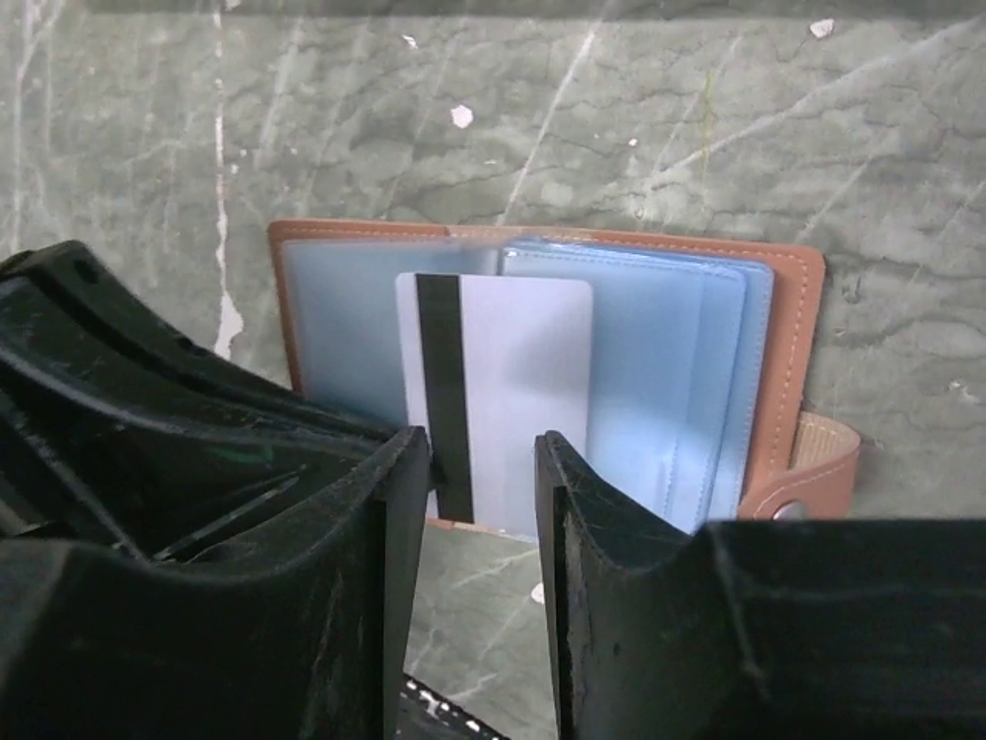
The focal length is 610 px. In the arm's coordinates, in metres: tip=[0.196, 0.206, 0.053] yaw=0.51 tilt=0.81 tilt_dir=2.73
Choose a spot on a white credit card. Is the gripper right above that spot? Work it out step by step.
White credit card: at (495, 347)
Spot straight below the gripper: (543, 405)
Offset right in the image ≈ -0.013 m
Offset up in the image ≈ 0.016 m
Image right, in the arm's axes = (cos(yaw), sin(yaw)) = (cos(0.51), sin(0.51)) = (0.873, 0.488)
Image up, in the arm's axes = (-sin(yaw), cos(yaw)) = (-0.488, 0.873)
Move = offset right · image right + offset up · image up = -0.013 · (0.873, 0.488) + 0.016 · (-0.488, 0.873) = (-0.019, 0.008) m
Goal = tip + move = (0.196, 0.206) + (-0.019, 0.008) = (0.177, 0.214) m
Distance to move = √((-0.019)² + 0.008²) = 0.021 m
Lined up (within 0.02 m)? 0.021 ≥ 0.02, so no
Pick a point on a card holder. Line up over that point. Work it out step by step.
Card holder: at (669, 315)
Spot straight below the gripper: (543, 405)
Offset right in the image ≈ 0.033 m
Offset up in the image ≈ 0.028 m
Image right, in the arm's axes = (cos(yaw), sin(yaw)) = (cos(0.51), sin(0.51)) = (0.873, 0.488)
Image up, in the arm's axes = (-sin(yaw), cos(yaw)) = (-0.488, 0.873)
Move = offset right · image right + offset up · image up = 0.033 · (0.873, 0.488) + 0.028 · (-0.488, 0.873) = (0.015, 0.041) m
Goal = tip + move = (0.196, 0.206) + (0.015, 0.041) = (0.211, 0.247) m
Distance to move = √(0.015² + 0.041²) = 0.044 m
Lined up already (within 0.02 m)? 0.044 ≥ 0.02, so no
